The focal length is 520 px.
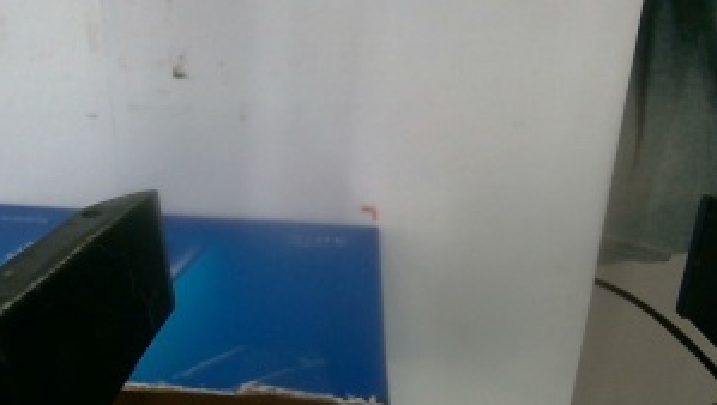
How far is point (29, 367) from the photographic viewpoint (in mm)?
64

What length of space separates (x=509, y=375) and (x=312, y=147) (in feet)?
0.66

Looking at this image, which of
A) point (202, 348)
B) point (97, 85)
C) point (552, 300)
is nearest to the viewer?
point (202, 348)

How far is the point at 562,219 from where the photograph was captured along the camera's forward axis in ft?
1.04

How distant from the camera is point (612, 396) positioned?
107.0cm

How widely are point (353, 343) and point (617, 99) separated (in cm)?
21.4

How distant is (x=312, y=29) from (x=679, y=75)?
0.30 meters

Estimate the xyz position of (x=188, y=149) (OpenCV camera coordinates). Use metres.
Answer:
(-0.100, -0.031, 0.308)

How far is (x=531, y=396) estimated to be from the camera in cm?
35.7

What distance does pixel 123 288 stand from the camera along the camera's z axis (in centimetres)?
8.4

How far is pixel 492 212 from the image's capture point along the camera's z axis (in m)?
0.32

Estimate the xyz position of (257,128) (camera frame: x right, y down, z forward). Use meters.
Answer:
(-0.058, -0.043, 0.304)

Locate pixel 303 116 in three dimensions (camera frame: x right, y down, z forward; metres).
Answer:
(-0.032, -0.050, 0.301)

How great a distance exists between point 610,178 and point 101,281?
30.3 cm

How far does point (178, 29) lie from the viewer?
0.945ft

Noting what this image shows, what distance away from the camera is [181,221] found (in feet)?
1.02

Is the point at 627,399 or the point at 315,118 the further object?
the point at 627,399

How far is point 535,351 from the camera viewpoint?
0.35 meters

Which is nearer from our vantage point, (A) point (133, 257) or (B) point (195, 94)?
(A) point (133, 257)

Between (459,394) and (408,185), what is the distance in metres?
0.15

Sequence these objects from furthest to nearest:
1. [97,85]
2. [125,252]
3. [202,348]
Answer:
[97,85], [202,348], [125,252]

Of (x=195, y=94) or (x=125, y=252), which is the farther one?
(x=195, y=94)

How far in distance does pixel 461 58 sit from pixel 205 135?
0.506ft
